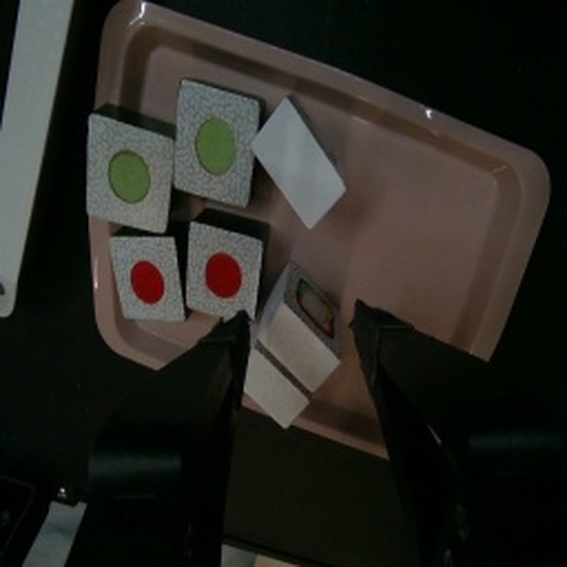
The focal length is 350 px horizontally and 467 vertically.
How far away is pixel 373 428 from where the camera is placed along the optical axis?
0.202 metres
